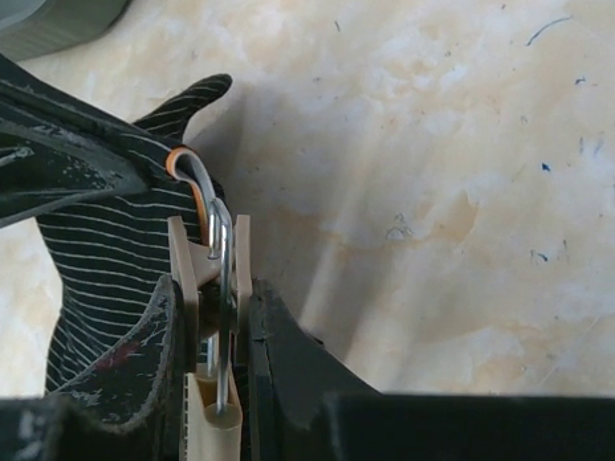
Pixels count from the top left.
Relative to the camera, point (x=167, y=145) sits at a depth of 0.166 m.
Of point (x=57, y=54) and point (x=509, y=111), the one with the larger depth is point (x=57, y=54).
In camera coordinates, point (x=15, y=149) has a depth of 0.165 m.
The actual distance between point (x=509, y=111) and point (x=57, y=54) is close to 0.379 m.
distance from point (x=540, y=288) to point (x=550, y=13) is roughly 0.111 m
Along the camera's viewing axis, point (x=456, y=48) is 0.258 m out.
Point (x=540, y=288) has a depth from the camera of 0.217 m.
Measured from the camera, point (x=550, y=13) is 0.239 m away.
